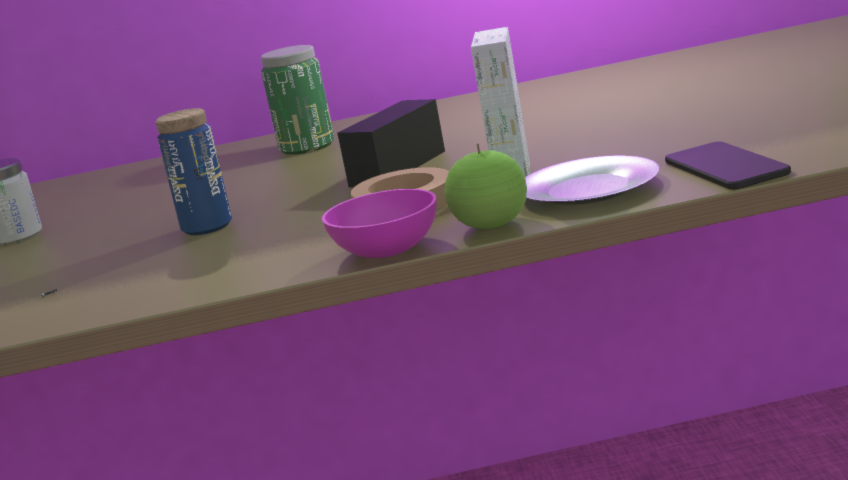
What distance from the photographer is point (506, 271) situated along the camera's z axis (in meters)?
2.105

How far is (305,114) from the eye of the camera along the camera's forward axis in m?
1.782

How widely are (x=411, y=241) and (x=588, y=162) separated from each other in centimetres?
27.0

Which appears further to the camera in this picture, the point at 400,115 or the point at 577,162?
the point at 400,115

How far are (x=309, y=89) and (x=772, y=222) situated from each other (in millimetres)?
827

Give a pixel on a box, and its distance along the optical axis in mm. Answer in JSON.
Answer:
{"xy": [500, 95], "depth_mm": 1426}

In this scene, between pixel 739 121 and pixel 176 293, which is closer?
pixel 176 293

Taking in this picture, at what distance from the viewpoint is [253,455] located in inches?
84.37

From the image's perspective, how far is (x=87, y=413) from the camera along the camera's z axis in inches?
82.16

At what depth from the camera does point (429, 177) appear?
58.78 inches

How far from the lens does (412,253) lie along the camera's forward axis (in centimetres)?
130.8

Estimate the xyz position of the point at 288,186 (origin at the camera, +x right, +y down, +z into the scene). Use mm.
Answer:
(-170, -67, 1649)

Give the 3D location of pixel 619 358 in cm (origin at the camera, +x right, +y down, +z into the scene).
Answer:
(32.4, 19.7, 217.3)

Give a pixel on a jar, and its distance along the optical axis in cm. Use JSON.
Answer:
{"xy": [193, 171], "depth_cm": 148.2}

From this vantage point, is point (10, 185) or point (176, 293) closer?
point (176, 293)

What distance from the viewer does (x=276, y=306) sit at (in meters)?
1.284

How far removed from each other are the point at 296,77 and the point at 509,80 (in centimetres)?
43.8

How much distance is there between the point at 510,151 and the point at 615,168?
116 mm

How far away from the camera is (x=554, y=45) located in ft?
6.588
